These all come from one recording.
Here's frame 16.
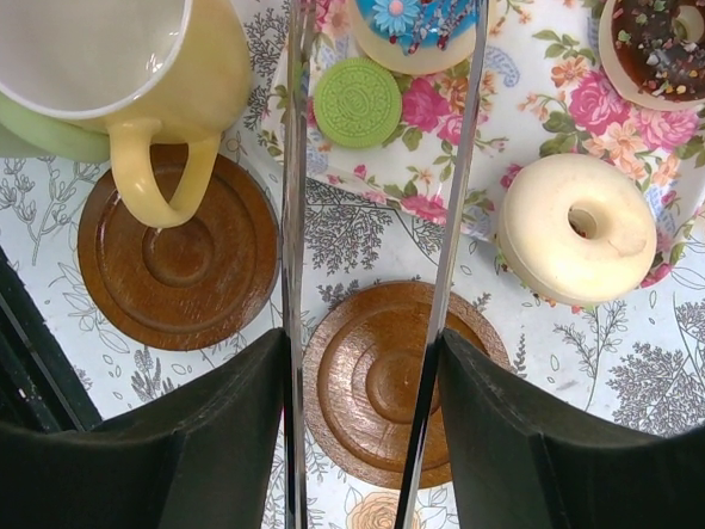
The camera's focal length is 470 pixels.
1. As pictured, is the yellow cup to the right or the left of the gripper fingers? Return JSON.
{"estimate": "left"}
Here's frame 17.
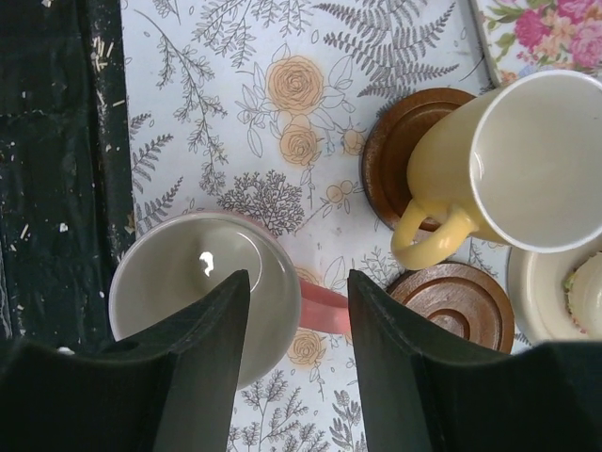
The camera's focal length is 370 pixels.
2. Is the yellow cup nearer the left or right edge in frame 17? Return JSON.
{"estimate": "right"}
